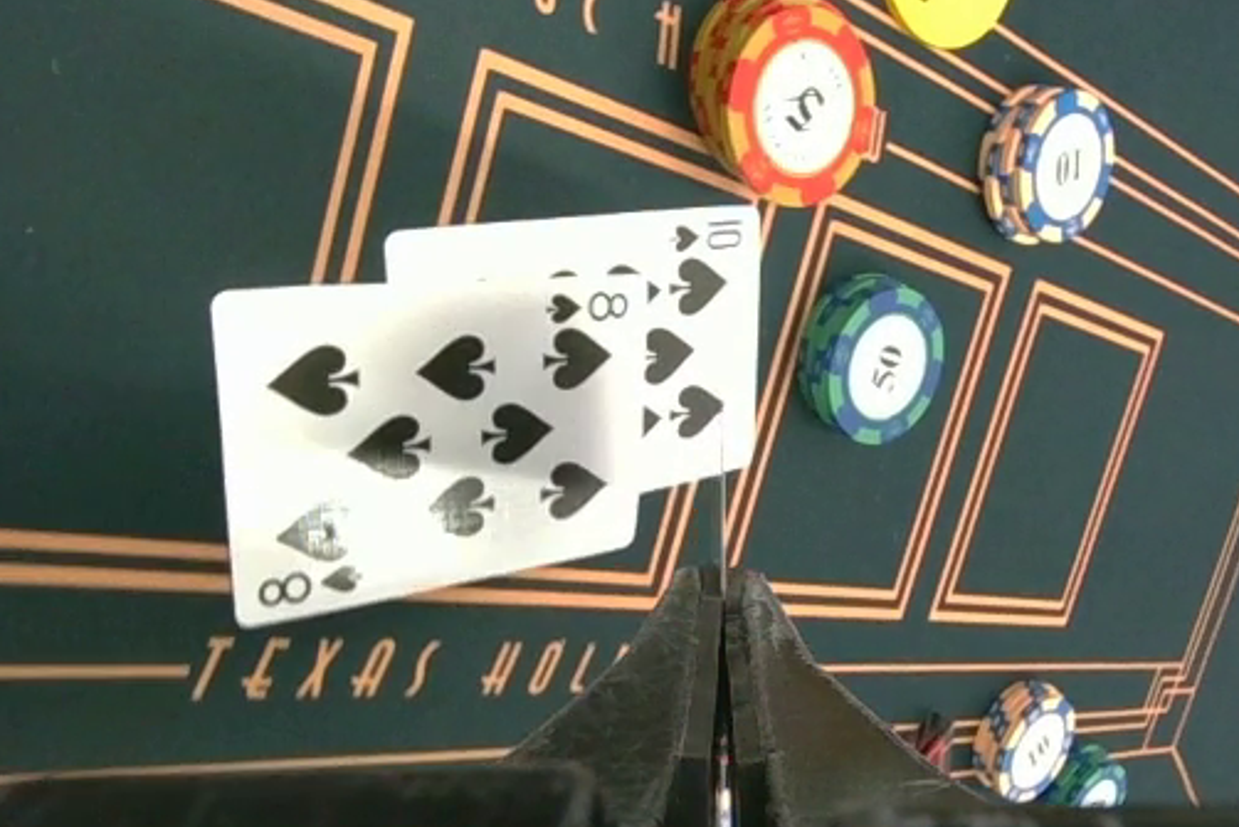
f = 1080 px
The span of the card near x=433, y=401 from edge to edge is 61 mm.
